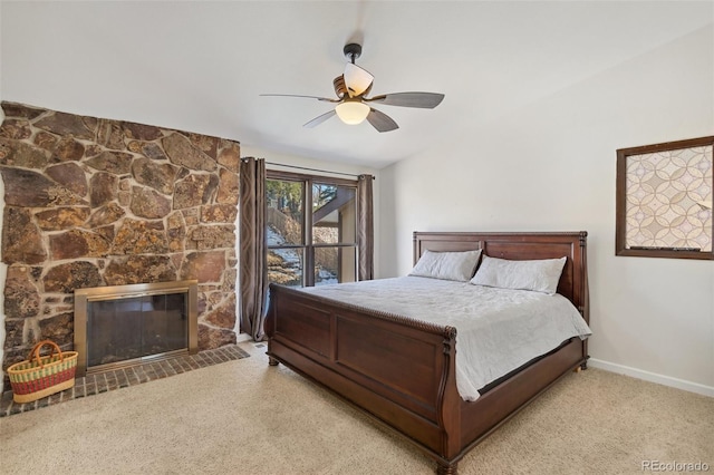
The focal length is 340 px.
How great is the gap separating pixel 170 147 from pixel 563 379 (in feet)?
14.4

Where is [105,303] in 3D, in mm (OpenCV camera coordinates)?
(-2375, 627, 3246)

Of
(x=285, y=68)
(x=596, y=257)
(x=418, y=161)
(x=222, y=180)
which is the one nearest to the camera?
(x=285, y=68)

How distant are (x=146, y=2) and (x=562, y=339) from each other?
3.75 m

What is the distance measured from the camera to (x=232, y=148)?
13.1ft

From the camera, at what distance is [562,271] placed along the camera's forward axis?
11.0ft

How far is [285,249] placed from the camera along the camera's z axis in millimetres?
4625

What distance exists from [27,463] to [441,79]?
3.92 metres

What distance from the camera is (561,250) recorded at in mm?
3410

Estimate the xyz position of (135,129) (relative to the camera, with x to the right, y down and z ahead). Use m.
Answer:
(-2.16, -1.05, 3.35)

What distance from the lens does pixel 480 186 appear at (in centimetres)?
427

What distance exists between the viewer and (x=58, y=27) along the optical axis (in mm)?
2105

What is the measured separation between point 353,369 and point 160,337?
229 centimetres

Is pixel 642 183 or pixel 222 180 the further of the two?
pixel 222 180

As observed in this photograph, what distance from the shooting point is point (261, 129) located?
12.2 feet

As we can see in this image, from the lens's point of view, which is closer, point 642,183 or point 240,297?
point 642,183

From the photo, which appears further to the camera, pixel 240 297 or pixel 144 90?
pixel 240 297

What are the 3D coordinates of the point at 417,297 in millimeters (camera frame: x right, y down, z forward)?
(529, 520, 2994)

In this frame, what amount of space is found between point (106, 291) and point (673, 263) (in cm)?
502

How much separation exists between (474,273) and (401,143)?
1.93 metres

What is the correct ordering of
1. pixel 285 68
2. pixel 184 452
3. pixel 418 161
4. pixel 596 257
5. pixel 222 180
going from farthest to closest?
pixel 418 161 > pixel 222 180 > pixel 596 257 > pixel 285 68 > pixel 184 452

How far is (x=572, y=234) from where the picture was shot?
333cm

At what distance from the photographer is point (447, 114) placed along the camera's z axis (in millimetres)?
3848
